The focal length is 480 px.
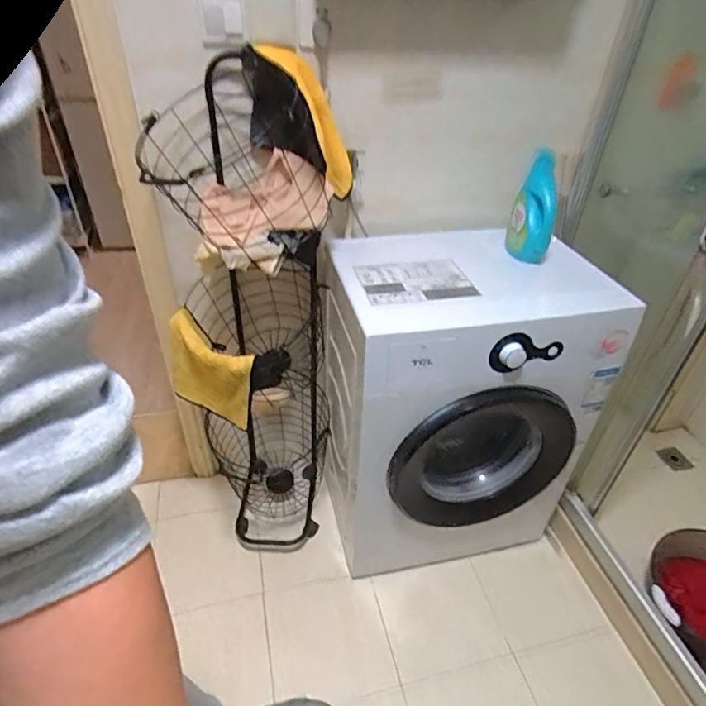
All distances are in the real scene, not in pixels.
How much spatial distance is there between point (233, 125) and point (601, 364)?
37.48 inches

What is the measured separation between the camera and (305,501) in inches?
60.48

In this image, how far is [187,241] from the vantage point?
3.925 feet

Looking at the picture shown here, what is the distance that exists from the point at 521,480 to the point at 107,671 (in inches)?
44.77

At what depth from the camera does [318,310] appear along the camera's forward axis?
1.233 m

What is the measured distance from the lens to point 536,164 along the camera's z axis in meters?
1.093

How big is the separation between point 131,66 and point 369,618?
1.437 meters

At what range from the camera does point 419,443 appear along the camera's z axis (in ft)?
3.499

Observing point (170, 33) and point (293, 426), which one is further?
point (293, 426)

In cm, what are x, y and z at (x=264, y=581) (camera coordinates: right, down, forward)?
(-25.4, 65.3, 136.5)

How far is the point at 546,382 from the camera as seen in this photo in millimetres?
1025

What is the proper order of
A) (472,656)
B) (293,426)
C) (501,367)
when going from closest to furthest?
(501,367) < (472,656) < (293,426)

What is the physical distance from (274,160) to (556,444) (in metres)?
0.938

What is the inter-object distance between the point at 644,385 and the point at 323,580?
3.710ft

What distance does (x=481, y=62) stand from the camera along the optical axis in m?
1.118

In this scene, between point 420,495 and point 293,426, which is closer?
point 420,495

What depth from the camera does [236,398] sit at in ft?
3.484

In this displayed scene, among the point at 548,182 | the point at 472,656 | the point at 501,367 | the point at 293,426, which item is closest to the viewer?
the point at 501,367

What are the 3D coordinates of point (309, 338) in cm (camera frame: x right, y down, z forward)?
(-12.1, -4.0, 132.8)

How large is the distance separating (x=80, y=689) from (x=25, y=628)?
0.039 metres

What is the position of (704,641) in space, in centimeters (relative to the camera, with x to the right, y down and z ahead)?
(83.6, 68.7, 113.5)

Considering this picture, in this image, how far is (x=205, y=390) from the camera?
44.31 inches

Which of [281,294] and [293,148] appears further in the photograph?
[281,294]
